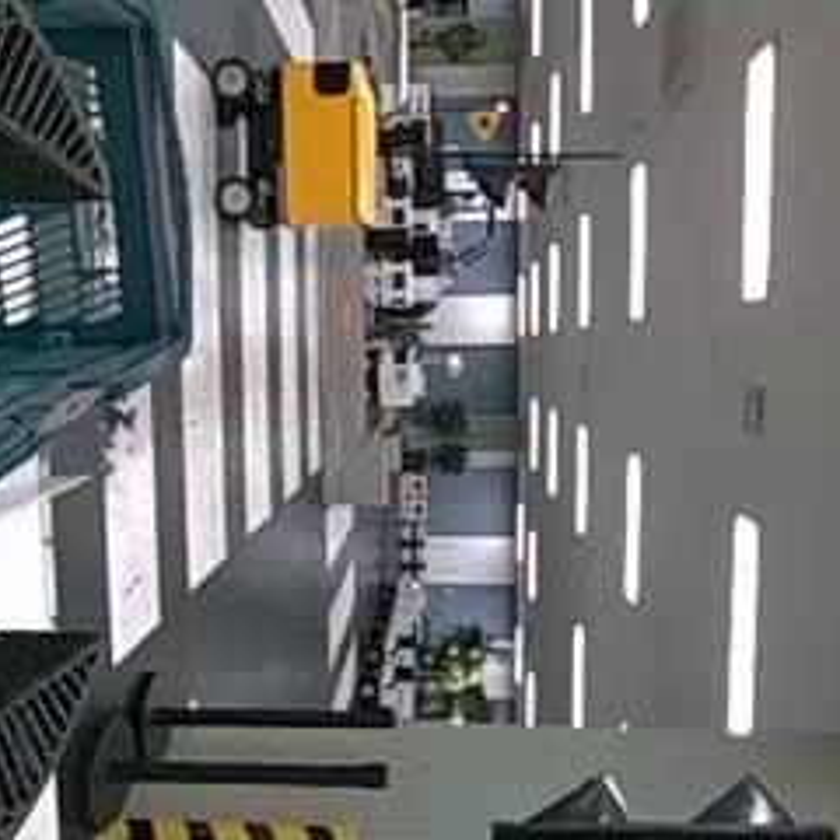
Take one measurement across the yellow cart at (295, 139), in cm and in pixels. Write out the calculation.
Real span ≈ 70.7 cm
Edge pixels: (295, 64), (295, 225)
Apparent span = 225 − 64 = 161 px
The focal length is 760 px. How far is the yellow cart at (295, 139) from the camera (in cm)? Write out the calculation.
Distance from the camera = focal length × real span ÷ apparent span = 760 × 70.7 ÷ 161 = 333.7 cm
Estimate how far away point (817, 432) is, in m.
3.295
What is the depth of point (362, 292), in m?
8.255
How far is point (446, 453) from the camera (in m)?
13.868
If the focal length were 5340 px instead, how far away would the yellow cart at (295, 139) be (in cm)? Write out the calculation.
Distance from the camera = focal length × real span ÷ apparent span = 5340 × 70.7 ÷ 161 = 2345.0 cm
